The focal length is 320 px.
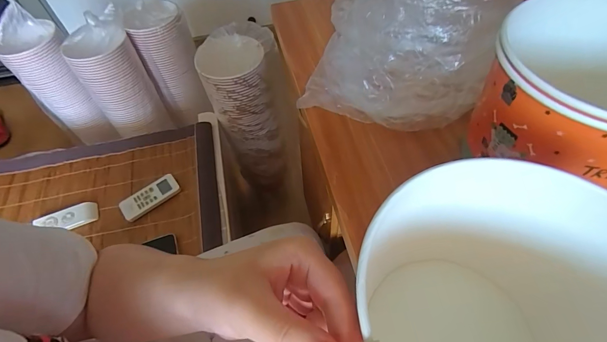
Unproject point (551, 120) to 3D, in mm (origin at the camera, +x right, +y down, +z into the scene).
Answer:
(178, -36, 227)

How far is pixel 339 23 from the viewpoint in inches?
15.95

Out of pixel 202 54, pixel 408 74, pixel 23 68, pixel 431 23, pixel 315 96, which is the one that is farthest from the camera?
pixel 23 68

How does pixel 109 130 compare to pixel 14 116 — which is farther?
pixel 14 116

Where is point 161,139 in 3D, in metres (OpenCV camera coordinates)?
(-0.378, -0.084, 0.837)

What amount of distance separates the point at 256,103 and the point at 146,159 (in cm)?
31.1

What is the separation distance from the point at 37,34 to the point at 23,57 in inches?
3.80

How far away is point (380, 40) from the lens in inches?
14.27

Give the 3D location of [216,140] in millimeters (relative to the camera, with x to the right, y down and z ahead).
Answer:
(-239, -85, 870)

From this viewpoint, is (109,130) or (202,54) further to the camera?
(109,130)

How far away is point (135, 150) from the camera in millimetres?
814

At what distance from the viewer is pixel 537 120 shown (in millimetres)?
234

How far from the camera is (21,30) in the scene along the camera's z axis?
2.868ft

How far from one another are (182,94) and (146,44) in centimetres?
18.0

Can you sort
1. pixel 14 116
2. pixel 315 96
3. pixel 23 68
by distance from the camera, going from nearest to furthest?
pixel 315 96
pixel 23 68
pixel 14 116

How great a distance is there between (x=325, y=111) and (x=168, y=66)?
2.468 feet

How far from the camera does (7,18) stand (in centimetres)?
81.3

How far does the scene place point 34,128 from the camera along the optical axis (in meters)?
1.716

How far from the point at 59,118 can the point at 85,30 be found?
340 millimetres

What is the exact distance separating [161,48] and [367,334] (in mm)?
992

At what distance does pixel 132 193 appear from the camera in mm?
742

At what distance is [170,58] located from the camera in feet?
3.098

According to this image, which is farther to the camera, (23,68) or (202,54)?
(23,68)
